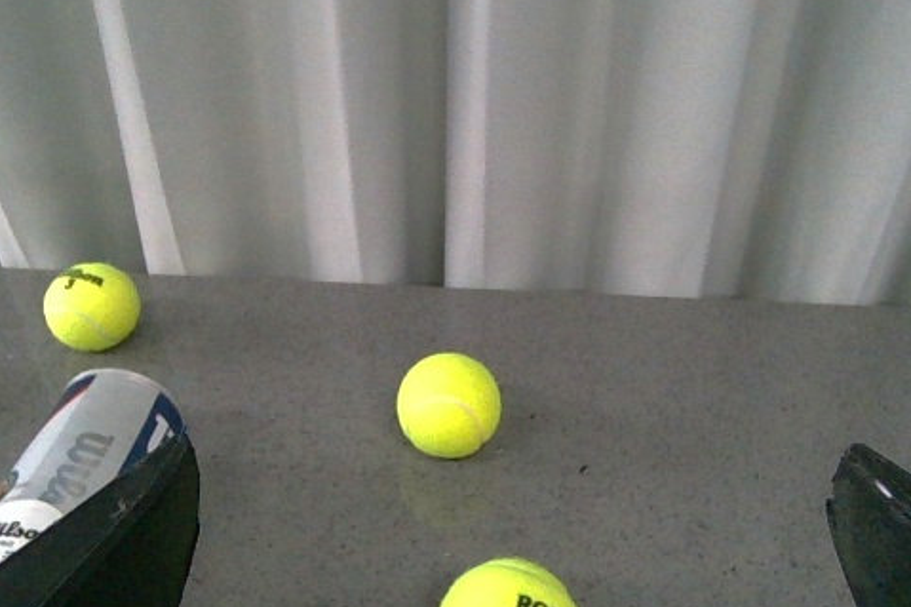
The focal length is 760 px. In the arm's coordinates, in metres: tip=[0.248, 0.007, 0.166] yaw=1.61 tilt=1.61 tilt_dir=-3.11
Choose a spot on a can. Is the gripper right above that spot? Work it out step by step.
Can: pixel (52, 480)
Going straight down, the gripper lands: below the image
Offset right in the image ≈ -0.183 m
Offset up in the image ≈ 0.175 m
Image right, in the arm's axes = (cos(yaw), sin(yaw)) = (cos(1.61), sin(1.61)) = (-0.039, 0.999)
Image up, in the arm's axes = (-sin(yaw), cos(yaw)) = (-0.999, -0.039)
Move = offset right * image right + offset up * image up = -0.183 * (-0.039, 0.999) + 0.175 * (-0.999, -0.039) = (-0.168, -0.190) m
Goal = tip + move = (0.248, 0.007) + (-0.168, -0.190) = (0.080, -0.183) m
Distance to move = sqrt((-0.168)^2 + (-0.190)^2) = 0.254 m
Lined up (within 0.02 m)? 0.254 >= 0.02, so no
